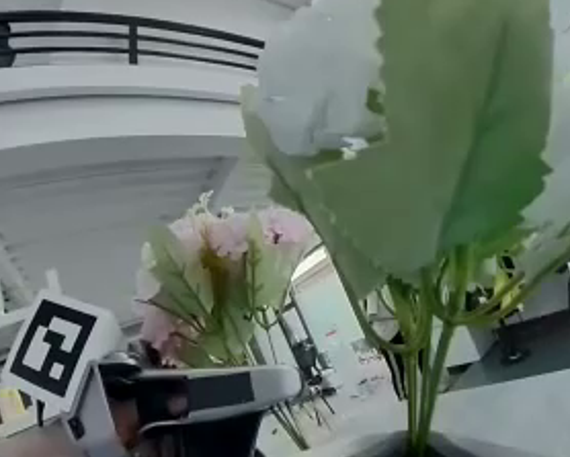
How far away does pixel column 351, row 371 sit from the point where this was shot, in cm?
463 centimetres
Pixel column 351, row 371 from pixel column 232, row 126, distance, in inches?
159 inches
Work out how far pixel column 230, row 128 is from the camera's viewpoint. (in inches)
91 inches
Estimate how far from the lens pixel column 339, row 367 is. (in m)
4.85 metres
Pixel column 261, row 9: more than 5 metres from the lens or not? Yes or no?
no
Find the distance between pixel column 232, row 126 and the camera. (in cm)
233 centimetres
